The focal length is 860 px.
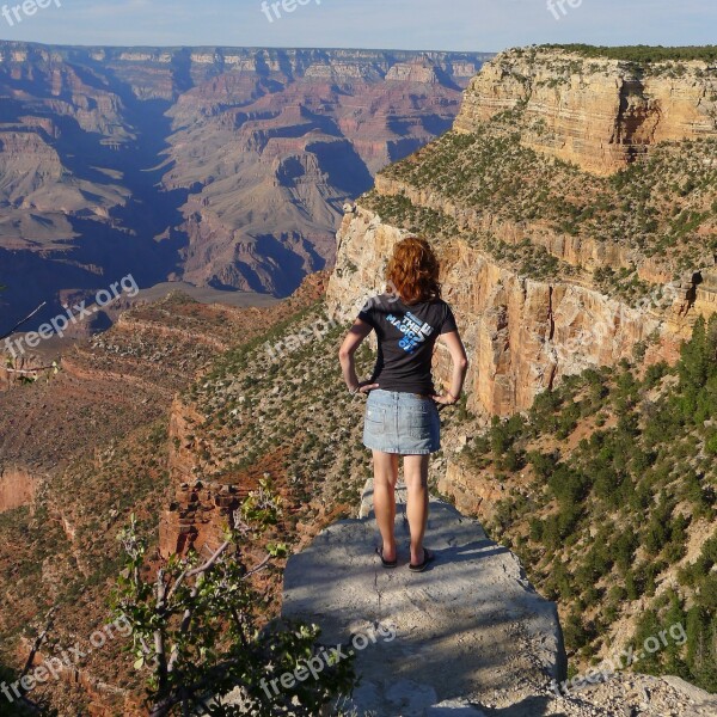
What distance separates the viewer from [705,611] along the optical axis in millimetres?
17062

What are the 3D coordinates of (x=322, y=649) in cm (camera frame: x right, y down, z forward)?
(-39, 315, 930)

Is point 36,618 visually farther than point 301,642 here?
Yes

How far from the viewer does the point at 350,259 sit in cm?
4266

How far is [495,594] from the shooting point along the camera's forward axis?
34.3ft

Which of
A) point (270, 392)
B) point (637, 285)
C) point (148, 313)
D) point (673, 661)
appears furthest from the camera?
point (148, 313)

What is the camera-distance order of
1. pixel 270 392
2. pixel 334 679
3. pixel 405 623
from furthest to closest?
pixel 270 392, pixel 405 623, pixel 334 679

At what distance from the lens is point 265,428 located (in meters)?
37.8

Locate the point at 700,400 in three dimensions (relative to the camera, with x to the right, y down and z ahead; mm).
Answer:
(9061, 1123, 22766)

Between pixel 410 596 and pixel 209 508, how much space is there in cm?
2132

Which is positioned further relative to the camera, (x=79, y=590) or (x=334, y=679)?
(x=79, y=590)

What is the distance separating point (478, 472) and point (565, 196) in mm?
12203

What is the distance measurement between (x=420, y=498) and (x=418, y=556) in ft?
2.95

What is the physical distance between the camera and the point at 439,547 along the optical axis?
1133cm

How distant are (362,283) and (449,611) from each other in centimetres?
3187

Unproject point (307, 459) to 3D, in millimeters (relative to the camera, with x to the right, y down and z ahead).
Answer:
(-2009, 3995, 34031)

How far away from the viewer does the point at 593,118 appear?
33.2 meters

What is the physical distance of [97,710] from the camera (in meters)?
26.3

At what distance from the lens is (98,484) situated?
137 feet

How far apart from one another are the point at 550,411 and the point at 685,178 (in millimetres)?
10176

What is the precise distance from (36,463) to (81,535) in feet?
56.4

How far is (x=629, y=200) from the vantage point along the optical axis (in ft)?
103

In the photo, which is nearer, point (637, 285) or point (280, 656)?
point (280, 656)
